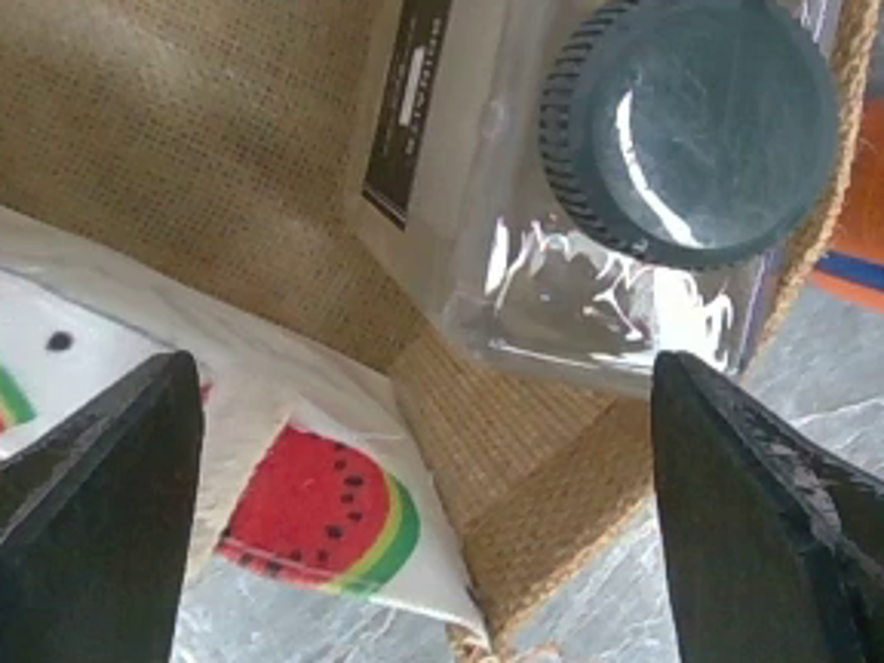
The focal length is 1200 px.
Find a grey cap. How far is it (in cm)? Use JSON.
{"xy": [682, 121], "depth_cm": 14.1}
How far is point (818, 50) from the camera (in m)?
0.146
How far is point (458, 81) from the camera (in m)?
0.182
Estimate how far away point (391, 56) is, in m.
0.268
